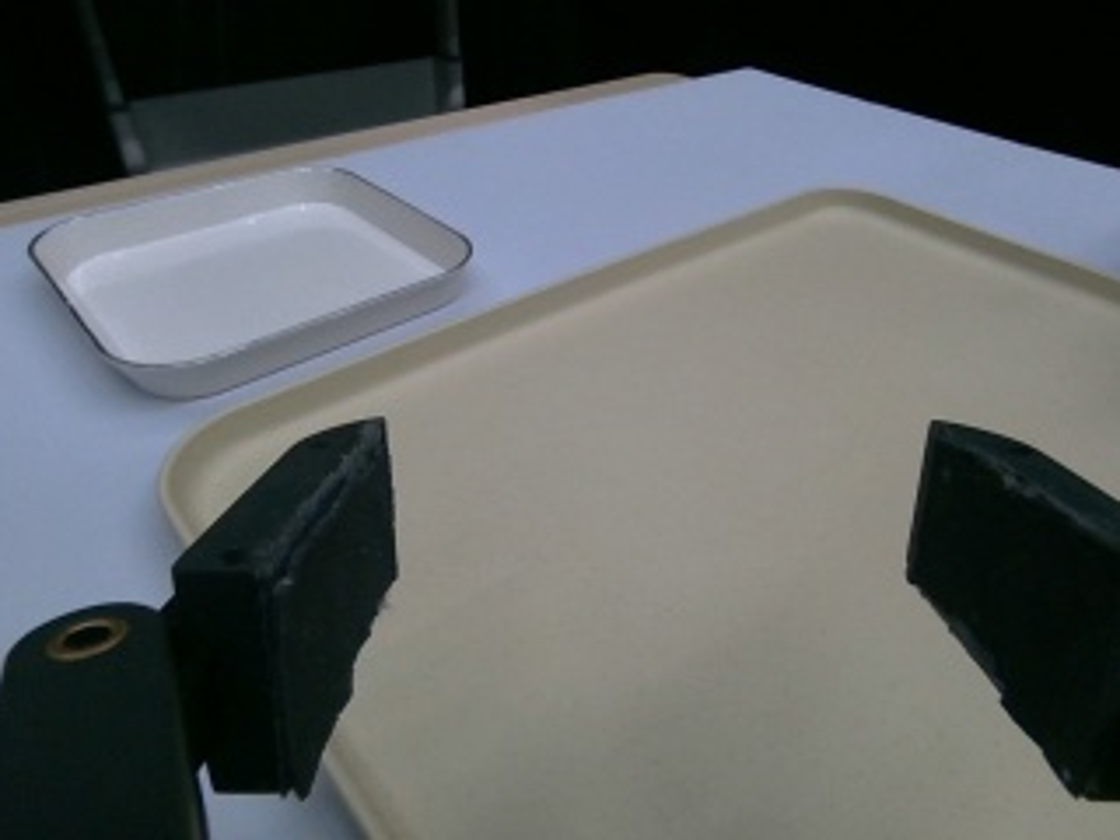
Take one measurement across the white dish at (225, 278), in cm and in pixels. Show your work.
Physical size ≈ 15.7 cm
Opposite edges: (83, 319), (455, 233)
Size in pixels = √((455 − 83)² + (319 − 233)²) = 382 px
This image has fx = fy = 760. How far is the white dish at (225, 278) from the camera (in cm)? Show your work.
Depth = focal length × physical size ÷ size in pixels = 760 × 15.7 ÷ 382 = 31.2 cm
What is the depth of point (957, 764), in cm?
17.3
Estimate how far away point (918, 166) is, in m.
0.49
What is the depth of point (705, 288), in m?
0.34
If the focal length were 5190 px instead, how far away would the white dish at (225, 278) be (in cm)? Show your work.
Depth = focal length × physical size ÷ size in pixels = 5190 × 15.7 ÷ 382 = 213.3 cm
